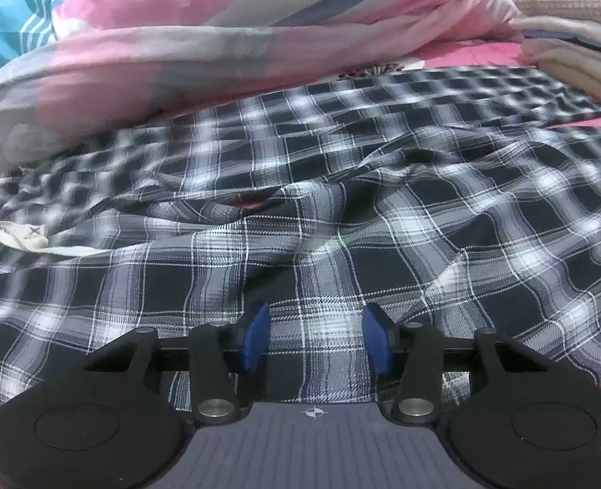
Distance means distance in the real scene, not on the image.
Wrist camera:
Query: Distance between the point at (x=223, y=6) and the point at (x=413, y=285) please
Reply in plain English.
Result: roughly 38.9 cm
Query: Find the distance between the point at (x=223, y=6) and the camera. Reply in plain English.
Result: 33.7 cm or so.
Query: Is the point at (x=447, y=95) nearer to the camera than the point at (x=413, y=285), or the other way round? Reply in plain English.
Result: The point at (x=413, y=285) is nearer the lens.
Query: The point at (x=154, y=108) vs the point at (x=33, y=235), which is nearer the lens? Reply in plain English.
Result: The point at (x=33, y=235).
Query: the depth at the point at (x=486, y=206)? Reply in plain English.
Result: The point at (x=486, y=206) sits about 20.0 cm away.
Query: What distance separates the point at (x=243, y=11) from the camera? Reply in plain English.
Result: I'd say 34.8 cm.
